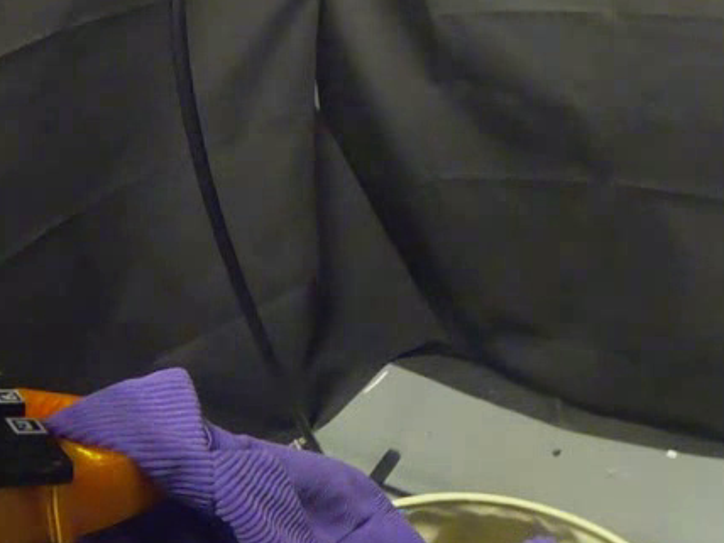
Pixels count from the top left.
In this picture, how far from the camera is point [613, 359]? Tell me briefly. It's roughly 973 mm from the lens.
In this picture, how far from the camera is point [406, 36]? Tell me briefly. It's roughly 866 mm from the lens.
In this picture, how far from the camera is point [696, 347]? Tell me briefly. It's roughly 870 mm from the lens.
